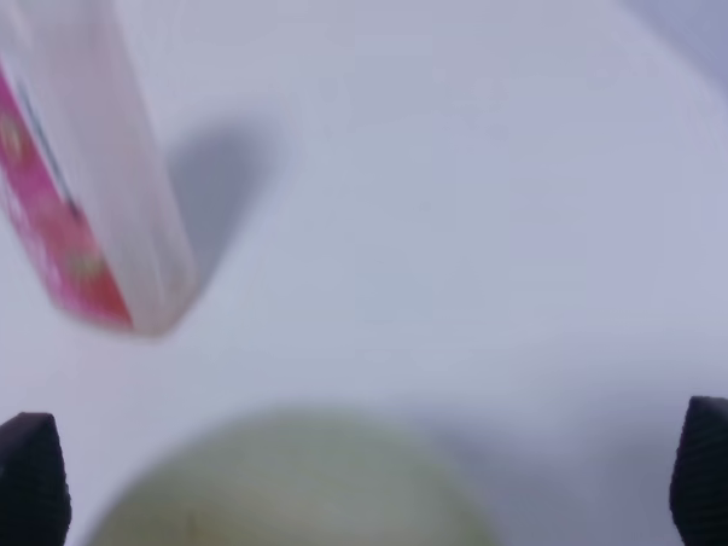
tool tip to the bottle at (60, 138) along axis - 12.8 cm.
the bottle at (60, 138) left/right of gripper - Left.
